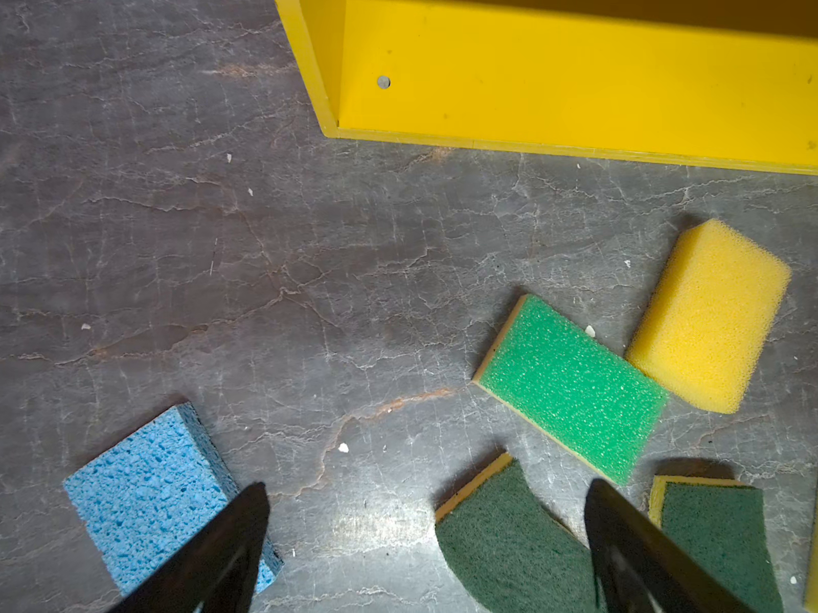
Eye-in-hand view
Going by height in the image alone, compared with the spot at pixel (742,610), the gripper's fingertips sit higher.
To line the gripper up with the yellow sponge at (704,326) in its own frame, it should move 18.9 cm to the right and 3.1 cm down.
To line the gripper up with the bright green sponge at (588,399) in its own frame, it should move 10.7 cm to the right and 6.7 cm down.
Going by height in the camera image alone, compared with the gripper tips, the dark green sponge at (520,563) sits lower.
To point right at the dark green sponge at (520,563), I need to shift 5.7 cm to the right and 13.9 cm down.
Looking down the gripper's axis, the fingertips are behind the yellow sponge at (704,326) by 14.0 cm.
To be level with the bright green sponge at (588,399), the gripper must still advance 11.5 cm.
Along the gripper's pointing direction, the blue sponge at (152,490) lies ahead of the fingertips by 7.7 cm.
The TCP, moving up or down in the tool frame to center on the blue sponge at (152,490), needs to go 10.1 cm down.
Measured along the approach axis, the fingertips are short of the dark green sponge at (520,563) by 5.9 cm.
